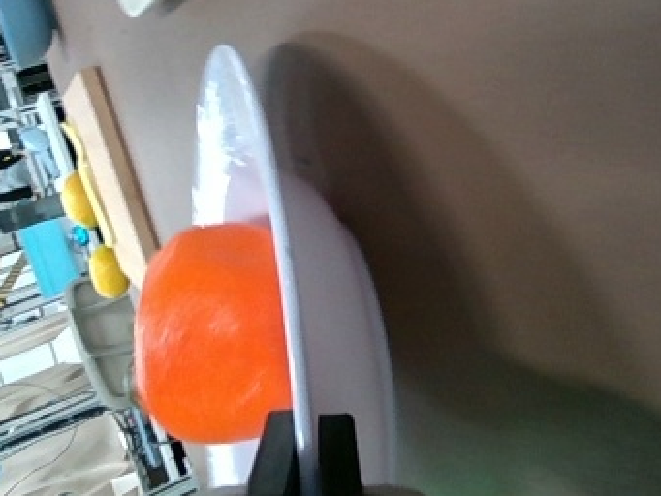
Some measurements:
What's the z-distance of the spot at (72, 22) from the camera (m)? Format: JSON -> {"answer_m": 0.735}
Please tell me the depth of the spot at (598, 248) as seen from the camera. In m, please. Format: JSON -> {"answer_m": 0.133}
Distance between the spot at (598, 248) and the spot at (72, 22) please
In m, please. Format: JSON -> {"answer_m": 0.710}
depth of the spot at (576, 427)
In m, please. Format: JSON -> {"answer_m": 0.160}
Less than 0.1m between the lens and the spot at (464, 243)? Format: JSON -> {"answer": false}
